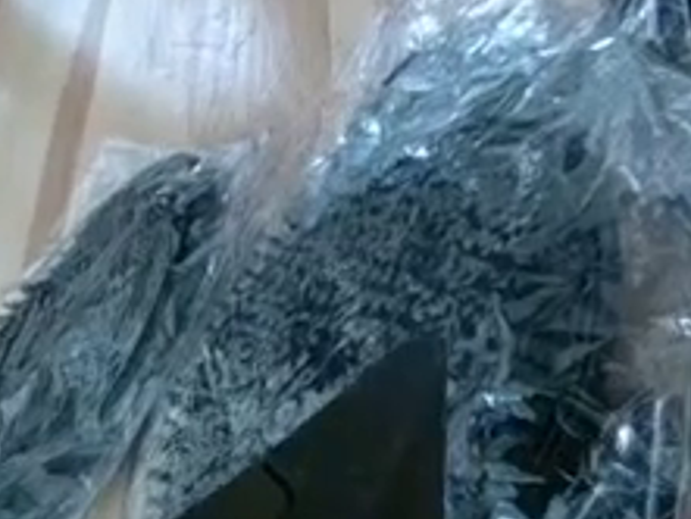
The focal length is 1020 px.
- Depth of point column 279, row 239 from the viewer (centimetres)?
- roughly 19.3 cm
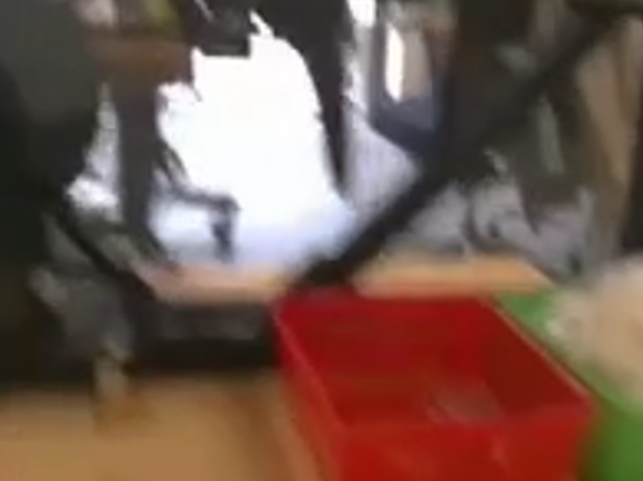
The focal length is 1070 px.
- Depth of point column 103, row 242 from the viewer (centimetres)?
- roughly 58.4 cm
